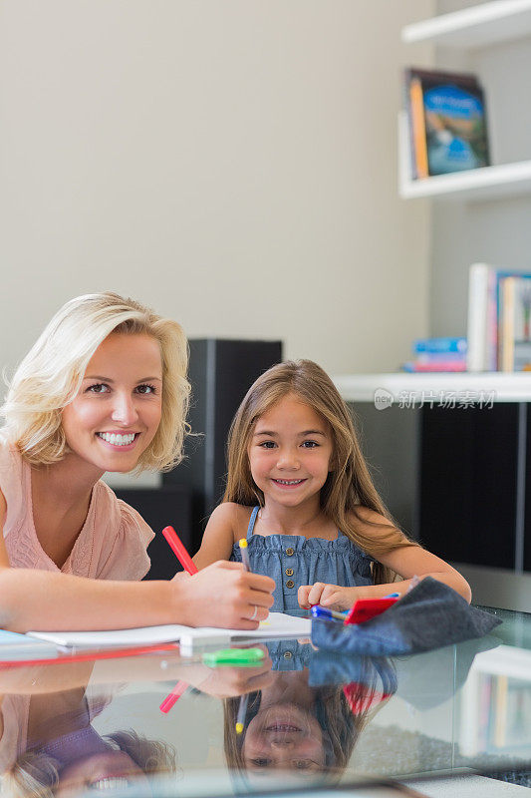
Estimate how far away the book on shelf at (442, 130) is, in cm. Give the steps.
Edges: (439, 70), (439, 175)
Real size ~ 30.5 cm
Size in the image = 175 - 70 = 105 px
Focal length ~ 1060 px
Distance = focal length * real size / size in the image = 1060 * 30.5 / 105 = 307.9 cm
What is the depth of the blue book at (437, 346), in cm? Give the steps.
Edges: (414, 345), (467, 345)
Real size ~ 15.1 cm
Size in the image = 467 - 414 = 53 px
Distance = focal length * real size / size in the image = 1060 * 15.1 / 53 = 302.0 cm
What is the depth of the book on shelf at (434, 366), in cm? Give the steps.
Edges: (403, 366), (466, 365)
Real size ~ 17.5 cm
Size in the image = sqrt((466 - 403)**2 + (366 - 365)**2) = 63 px
Distance = focal length * real size / size in the image = 1060 * 17.5 / 63 = 294.4 cm
